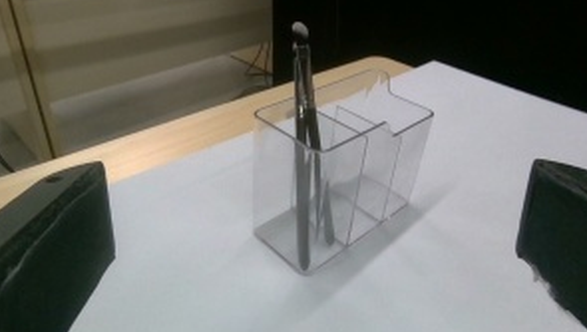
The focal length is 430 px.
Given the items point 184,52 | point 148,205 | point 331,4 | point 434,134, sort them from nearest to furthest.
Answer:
point 148,205 → point 434,134 → point 331,4 → point 184,52

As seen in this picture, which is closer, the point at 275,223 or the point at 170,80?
the point at 275,223

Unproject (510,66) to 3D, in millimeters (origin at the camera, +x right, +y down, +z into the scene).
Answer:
(498, -230, 1007)

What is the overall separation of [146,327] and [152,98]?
174.2cm

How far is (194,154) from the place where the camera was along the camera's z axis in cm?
40.4

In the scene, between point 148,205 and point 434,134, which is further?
point 434,134

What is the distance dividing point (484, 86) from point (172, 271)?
1.577 ft

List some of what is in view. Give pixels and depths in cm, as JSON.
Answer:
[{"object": "brush", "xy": [303, 150], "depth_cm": 24.4}, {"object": "organizer", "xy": [341, 173], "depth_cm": 26.0}]

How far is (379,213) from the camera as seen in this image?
32.7 cm

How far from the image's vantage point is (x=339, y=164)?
0.832 feet

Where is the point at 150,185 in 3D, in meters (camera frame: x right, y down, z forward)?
(-0.122, 0.017, 0.361)

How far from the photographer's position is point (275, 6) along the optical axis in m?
1.415

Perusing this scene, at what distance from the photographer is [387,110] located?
342mm

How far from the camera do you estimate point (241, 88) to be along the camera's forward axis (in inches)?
83.06

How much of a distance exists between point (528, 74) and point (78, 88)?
129.5cm

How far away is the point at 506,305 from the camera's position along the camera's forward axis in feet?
0.943

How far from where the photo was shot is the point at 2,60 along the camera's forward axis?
117.3cm

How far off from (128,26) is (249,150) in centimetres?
119.6
